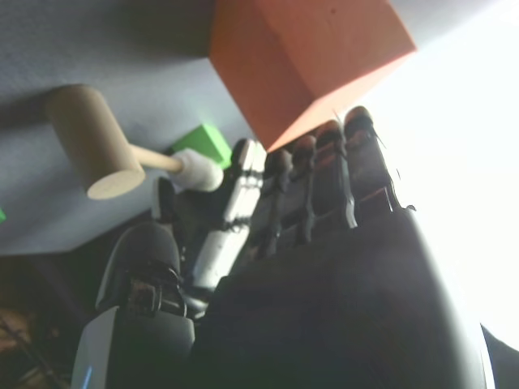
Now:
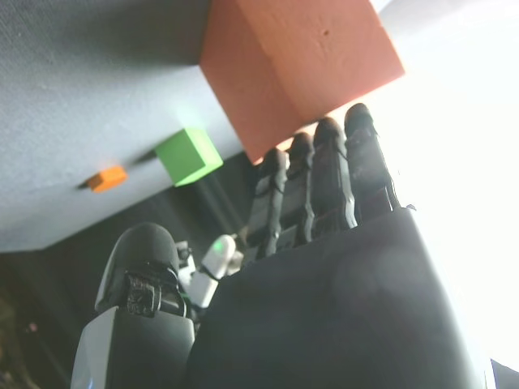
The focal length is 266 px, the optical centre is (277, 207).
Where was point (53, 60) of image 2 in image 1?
[72, 54]
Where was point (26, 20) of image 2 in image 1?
[45, 13]
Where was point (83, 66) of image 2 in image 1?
[99, 60]
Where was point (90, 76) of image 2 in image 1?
[107, 70]
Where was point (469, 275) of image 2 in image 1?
[497, 267]
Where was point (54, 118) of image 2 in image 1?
hidden
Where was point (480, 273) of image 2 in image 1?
[509, 265]
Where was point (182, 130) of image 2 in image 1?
[200, 126]
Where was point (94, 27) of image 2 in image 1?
[108, 19]
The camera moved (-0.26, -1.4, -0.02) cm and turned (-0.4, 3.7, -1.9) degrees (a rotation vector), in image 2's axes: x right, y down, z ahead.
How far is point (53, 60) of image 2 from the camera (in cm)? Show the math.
Same point in image 1: (72, 54)
Lens distortion: small
Corrected for the turn = (72, 54) rotated by (0.4, -3.7, 1.9) degrees = (48, 36)
Parallax in y = 36 - 60 = -24 px
Pixels from centre = 36 - 207 = -171 px
Depth = (focal length × move down - pixels from centre × move ahead) / parallax = (266 × (-1.4) - (-171) × (-0.02)) / (-24) = (-372.4 - 3.42) / (-24) = -375.82 / (-24) = 15.7 cm
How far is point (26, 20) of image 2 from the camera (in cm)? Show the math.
Same point in image 1: (45, 13)
Lens distortion: too large to triangulate
Depth by eye ≈ 12.0 cm
